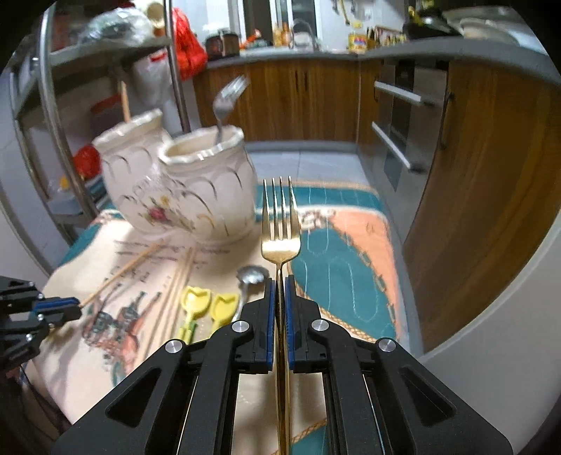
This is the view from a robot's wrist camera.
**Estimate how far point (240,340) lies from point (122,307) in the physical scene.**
~0.165 meters

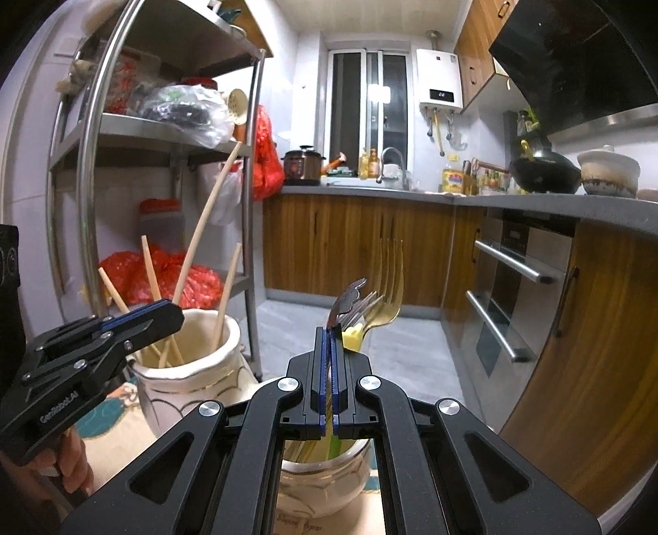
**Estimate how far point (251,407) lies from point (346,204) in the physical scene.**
~1.481 meters

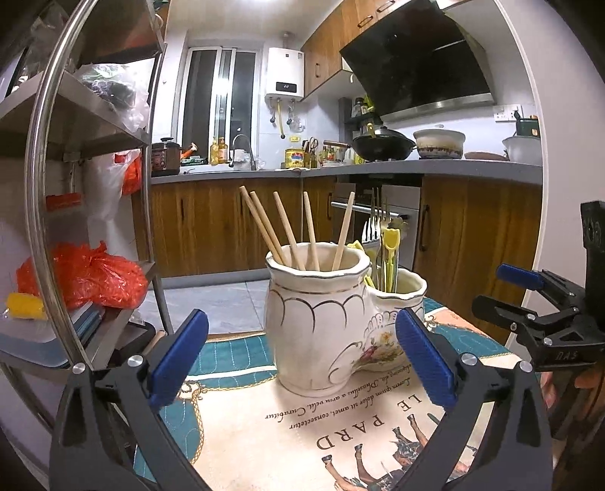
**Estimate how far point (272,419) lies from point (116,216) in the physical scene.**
~1.332 meters

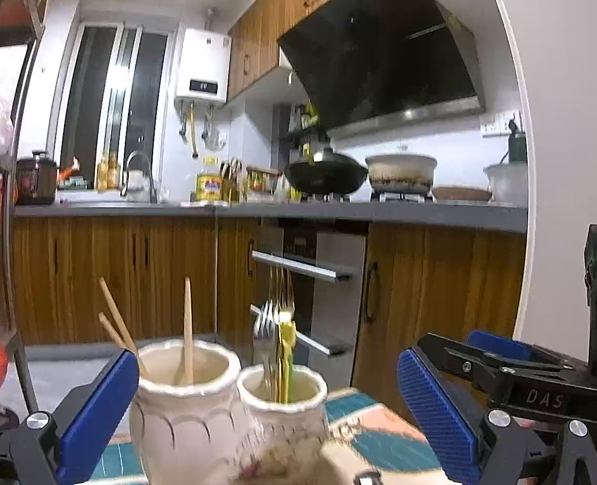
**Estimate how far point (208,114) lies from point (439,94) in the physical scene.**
~1.605 meters

